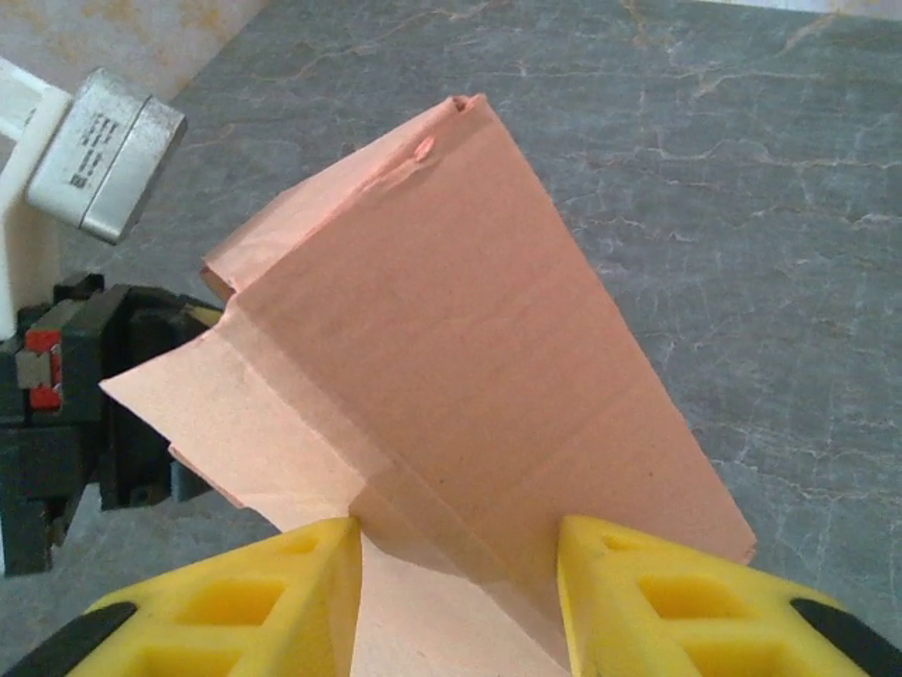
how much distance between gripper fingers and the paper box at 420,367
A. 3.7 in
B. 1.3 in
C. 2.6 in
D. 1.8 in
B.
